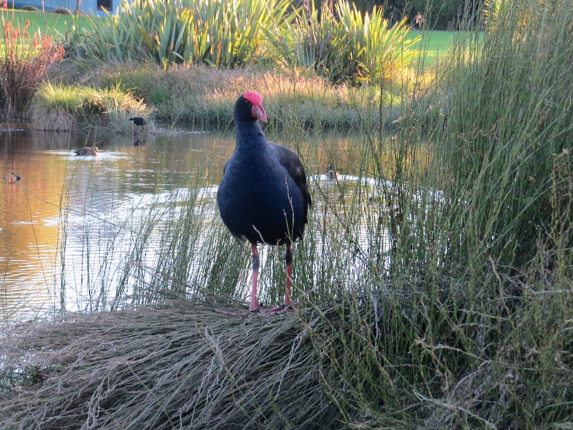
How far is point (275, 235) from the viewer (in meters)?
3.73

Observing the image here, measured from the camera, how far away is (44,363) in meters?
3.14

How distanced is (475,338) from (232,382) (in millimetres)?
868

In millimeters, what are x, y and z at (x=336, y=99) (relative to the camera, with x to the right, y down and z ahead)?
(982, -2255, 14903)

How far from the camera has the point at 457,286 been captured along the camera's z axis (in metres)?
2.59

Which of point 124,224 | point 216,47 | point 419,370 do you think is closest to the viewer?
point 419,370

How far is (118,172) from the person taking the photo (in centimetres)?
992

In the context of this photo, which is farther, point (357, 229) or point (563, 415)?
point (357, 229)

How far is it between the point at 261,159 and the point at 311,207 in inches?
29.5

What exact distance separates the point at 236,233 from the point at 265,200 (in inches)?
11.2

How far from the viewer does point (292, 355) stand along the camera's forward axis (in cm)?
276

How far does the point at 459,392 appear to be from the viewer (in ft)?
7.57

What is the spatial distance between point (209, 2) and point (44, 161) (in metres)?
10.5

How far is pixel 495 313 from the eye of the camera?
2474mm

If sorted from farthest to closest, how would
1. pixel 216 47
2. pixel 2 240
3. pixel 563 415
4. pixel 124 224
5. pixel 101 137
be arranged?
pixel 216 47
pixel 101 137
pixel 2 240
pixel 124 224
pixel 563 415

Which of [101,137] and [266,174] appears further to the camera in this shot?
[101,137]

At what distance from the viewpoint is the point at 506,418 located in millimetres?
2316

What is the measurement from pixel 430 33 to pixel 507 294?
4.59 ft

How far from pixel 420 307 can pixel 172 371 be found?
97 centimetres

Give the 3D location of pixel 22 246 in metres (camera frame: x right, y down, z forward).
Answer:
(-2.28, 0.27, 6.61)

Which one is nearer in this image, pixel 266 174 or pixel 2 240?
pixel 266 174

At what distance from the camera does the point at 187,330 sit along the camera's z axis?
323cm

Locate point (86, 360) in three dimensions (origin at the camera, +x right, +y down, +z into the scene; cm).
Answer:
(-82, 60, 314)
